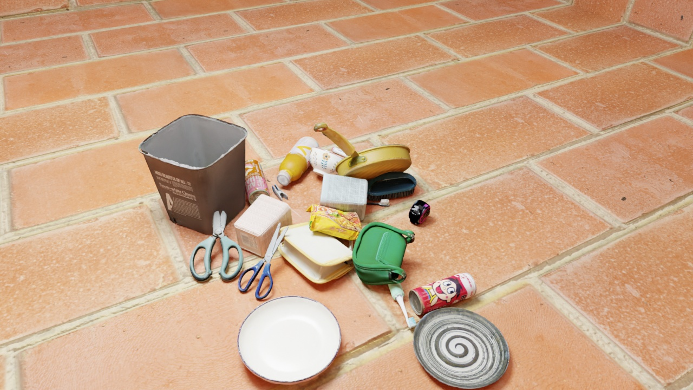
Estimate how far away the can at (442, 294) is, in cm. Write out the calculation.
Edges: (410, 305), (474, 280)
Actual span across the line of sight ~ 14.1 cm
Apparent span = sqrt((474 - 410)**2 + (305 - 280)**2) = 69 px
Focal length ~ 500 px
Depth = focal length * actual span / apparent span = 500 * 14.1 / 69 = 102.2 cm
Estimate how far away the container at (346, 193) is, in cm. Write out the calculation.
Edges: (320, 193), (366, 200)
Actual span across the line of sight ~ 11.5 cm
Apparent span = sqrt((366 - 320)**2 + (200 - 193)**2) = 47 px
Depth = focal length * actual span / apparent span = 500 * 11.5 / 47 = 122.3 cm
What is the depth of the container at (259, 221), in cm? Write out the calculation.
Edges: (283, 202), (242, 249)
Actual span across the line of sight ~ 14.5 cm
Apparent span = sqrt((283 - 242)**2 + (249 - 202)**2) = 62 px
Depth = focal length * actual span / apparent span = 500 * 14.5 / 62 = 116.9 cm
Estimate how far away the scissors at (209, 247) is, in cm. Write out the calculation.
Edges: (223, 211), (223, 280)
Actual span across the line of sight ~ 15.4 cm
Apparent span = 280 - 211 = 69 px
Depth = focal length * actual span / apparent span = 500 * 15.4 / 69 = 111.6 cm
